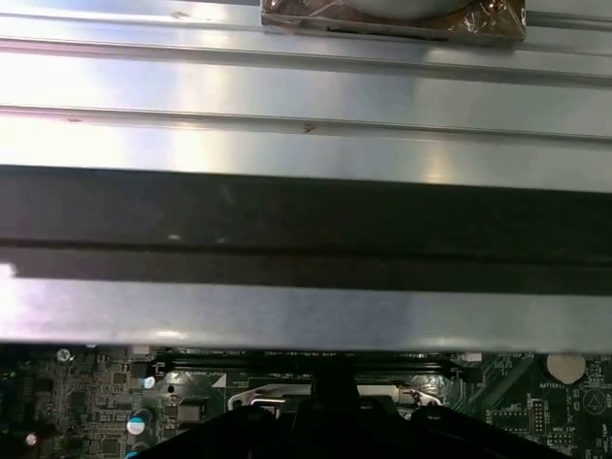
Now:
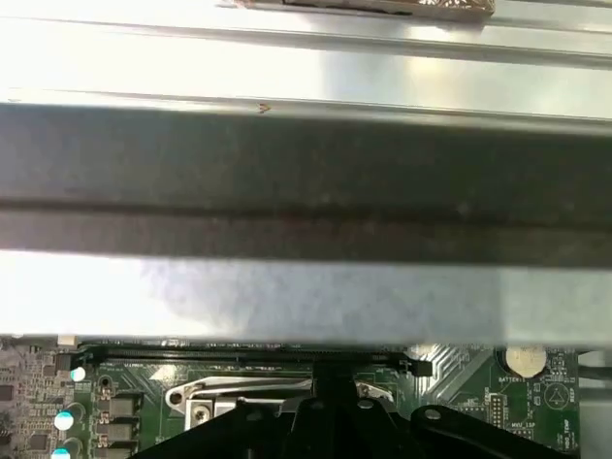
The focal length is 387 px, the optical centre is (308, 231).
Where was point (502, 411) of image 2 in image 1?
[544, 416]
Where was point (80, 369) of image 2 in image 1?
[151, 377]
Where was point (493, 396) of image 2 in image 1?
[534, 401]
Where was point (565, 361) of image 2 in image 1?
[602, 368]
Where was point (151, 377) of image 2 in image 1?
[214, 384]
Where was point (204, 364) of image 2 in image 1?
[263, 372]
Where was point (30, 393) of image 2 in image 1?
[100, 400]
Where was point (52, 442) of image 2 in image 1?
[122, 446]
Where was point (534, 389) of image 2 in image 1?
[574, 395]
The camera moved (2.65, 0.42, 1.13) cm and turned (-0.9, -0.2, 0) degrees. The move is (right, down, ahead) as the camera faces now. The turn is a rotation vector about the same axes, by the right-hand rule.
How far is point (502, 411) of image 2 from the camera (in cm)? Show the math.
In image 1: (544, 416)
Lens distortion: small
With the camera's turn undone = (544, 416) rotated by (0.9, 0.2, 0) degrees = (544, 409)
Disparity in x = 544 - 502 = 42 px
Pixels from centre = 544 - 308 = 236 px
Depth = (focal length * move right - pixels from centre * move ahead) / disparity = (387 * 2.65 - 236 * 1.13) / 42 = (1025.55 - 266.68) / 42 = 758.87 / 42 = 18.1 cm
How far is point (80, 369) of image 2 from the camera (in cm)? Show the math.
In image 1: (151, 377)
Lens distortion: small
With the camera's turn undone = (151, 377) rotated by (0.9, 0.2, 0) degrees = (153, 370)
Disparity in x = 153 - 80 = 73 px
Pixels from centre = 153 - 308 = -155 px
Depth = (focal length * move right - pixels from centre * move ahead) / disparity = (387 * 2.65 - (-155) * 1.13) / 73 = (1025.55 - (-175.15)) / 73 = 1200.7 / 73 = 16.4 cm
